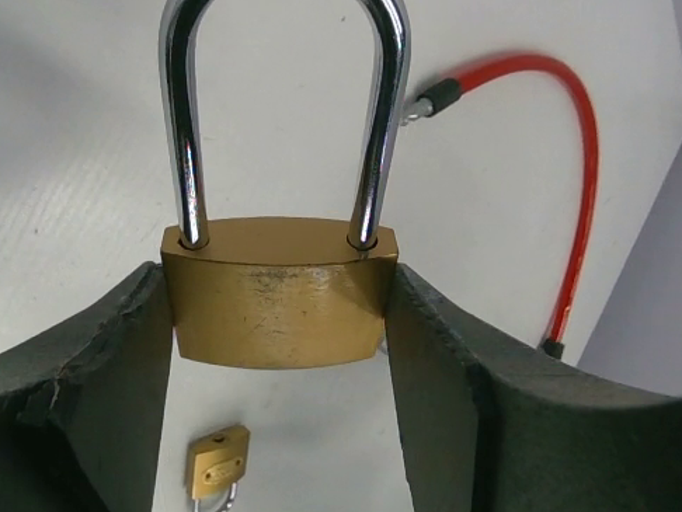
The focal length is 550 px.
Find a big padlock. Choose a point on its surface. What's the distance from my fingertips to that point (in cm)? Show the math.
Where the fingertips would meet: at (282, 274), depth: about 14.9 cm
Big padlock: at (268, 292), depth: about 12.7 cm
Ahead = object depth - fingertip depth = 12.7 - 14.9 = -2.2 cm
Right of the fingertips: about -0.3 cm
Down from the fingertips: about 0.2 cm
Distance = sqrt(ahead^2 + right^2 + down^2) = sqrt((-2.2)^2 + (-0.3)^2 + 0.2^2) = 2.2 cm
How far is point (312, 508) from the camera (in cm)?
39.9
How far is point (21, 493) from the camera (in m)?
0.06
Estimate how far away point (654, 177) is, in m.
0.71
